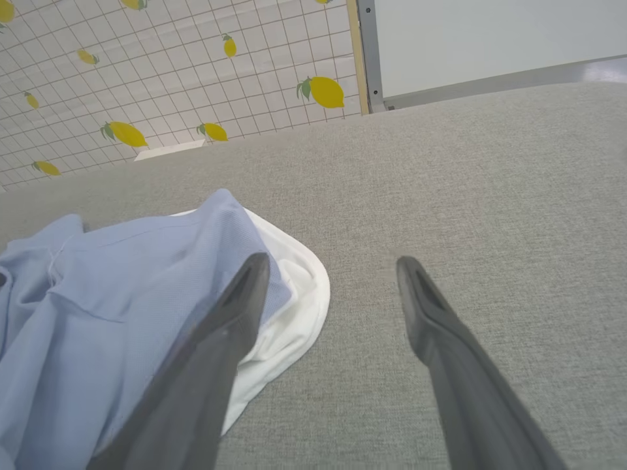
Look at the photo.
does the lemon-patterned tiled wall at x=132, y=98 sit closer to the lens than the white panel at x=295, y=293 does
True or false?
False.

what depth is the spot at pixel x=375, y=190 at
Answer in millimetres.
I'd say 267 mm.

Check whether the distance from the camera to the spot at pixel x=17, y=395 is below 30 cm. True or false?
True.

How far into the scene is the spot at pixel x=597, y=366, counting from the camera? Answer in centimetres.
Somewhere near 15.0 cm.

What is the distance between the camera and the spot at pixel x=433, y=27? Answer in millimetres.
Its depth is about 876 mm.

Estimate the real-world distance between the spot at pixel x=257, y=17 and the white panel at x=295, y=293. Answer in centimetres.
Roughly 75.0 cm.

